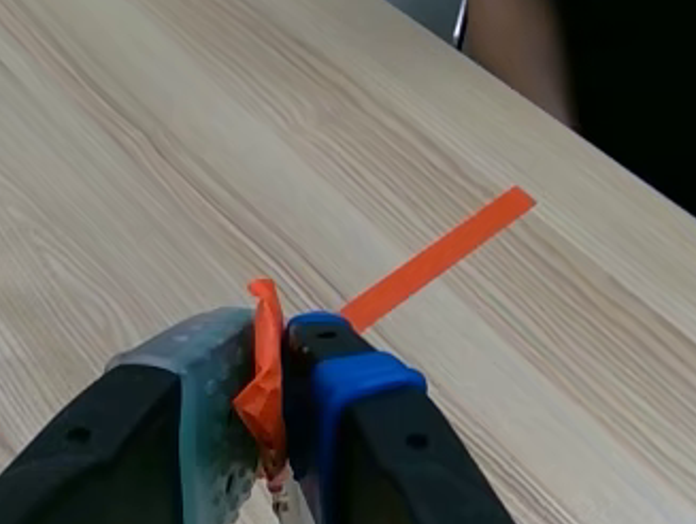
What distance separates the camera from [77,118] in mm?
598

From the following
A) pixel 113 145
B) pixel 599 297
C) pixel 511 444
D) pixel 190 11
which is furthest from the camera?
pixel 190 11

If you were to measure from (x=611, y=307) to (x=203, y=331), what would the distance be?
0.409 m

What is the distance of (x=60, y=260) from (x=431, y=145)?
25.2cm

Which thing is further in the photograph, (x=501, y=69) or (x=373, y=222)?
(x=501, y=69)

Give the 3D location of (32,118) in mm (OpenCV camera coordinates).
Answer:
(-223, -101, 600)

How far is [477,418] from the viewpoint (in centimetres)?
45.0

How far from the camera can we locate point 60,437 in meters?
0.087

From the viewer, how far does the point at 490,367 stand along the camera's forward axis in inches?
18.42

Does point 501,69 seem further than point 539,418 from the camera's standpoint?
Yes

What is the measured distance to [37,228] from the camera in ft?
1.772

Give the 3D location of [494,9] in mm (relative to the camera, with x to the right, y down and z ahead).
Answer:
(124, -212, 720)

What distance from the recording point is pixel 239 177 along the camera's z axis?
0.559m

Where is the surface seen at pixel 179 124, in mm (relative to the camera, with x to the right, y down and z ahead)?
(-117, -95, 590)

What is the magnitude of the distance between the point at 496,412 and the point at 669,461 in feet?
0.306

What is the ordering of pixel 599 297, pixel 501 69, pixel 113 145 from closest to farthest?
pixel 599 297
pixel 113 145
pixel 501 69

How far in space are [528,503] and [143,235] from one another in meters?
0.287

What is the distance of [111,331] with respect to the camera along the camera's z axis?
49.1 cm

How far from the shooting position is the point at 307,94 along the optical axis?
602mm

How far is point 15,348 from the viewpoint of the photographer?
19.16 inches

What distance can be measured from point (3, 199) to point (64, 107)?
0.291 feet

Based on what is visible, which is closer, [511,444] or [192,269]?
[511,444]

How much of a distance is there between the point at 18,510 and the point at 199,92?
55.9 cm
